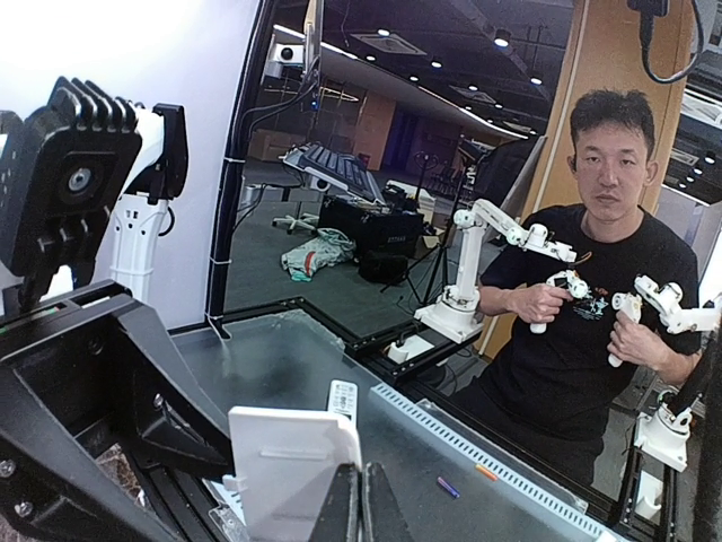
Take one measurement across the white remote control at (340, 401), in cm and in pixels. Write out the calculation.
Actual span ≈ 4.9 cm
Edge pixels: (328, 401), (357, 403)
Apparent span = sqrt((357 - 328)^2 + (403 - 401)^2) = 29 px
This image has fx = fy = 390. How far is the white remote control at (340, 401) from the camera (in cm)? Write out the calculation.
Depth = focal length * actual span / apparent span = 390 * 4.9 / 29 = 65.9 cm
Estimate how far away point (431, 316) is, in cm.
100.1
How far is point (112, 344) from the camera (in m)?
0.13
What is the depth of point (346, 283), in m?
3.24
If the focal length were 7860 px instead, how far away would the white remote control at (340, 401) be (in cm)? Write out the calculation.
Depth = focal length * actual span / apparent span = 7860 * 4.9 / 29 = 1328.1 cm
